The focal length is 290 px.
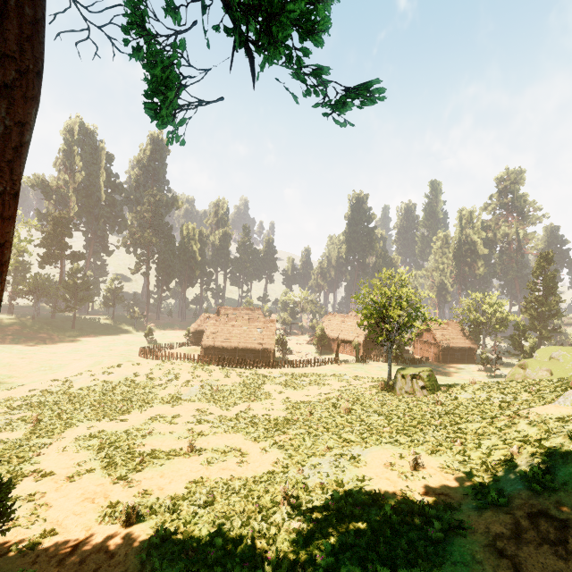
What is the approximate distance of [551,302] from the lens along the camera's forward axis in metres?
56.2

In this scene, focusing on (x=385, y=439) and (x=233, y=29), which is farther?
(x=385, y=439)

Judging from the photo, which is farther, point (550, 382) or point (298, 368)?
point (298, 368)

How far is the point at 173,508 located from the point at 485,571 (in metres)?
9.97

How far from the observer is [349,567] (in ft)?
23.3

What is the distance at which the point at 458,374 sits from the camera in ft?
151

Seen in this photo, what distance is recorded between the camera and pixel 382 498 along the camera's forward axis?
9.78 m

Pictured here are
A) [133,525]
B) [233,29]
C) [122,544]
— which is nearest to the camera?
[233,29]

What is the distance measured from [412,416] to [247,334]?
35.3 m

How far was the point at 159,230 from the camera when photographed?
7862 cm

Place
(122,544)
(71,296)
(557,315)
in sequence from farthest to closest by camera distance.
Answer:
(71,296), (557,315), (122,544)

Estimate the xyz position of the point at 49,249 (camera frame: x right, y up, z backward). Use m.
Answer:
(-51.25, 7.85, -62.00)

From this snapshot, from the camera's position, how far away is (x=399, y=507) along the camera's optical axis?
8828 millimetres

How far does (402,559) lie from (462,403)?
16.5m

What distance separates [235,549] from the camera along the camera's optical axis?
8438mm

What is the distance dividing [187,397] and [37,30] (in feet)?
91.3

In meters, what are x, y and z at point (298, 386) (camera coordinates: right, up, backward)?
(1.44, -11.17, -31.77)

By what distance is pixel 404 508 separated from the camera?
9.18 meters

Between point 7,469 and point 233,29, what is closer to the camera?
point 233,29

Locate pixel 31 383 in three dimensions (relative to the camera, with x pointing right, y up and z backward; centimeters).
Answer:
(-2577, -992, -2898)

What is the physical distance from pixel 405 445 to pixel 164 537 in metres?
10.7

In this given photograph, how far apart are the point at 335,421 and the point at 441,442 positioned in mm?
7080

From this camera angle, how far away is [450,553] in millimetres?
7258
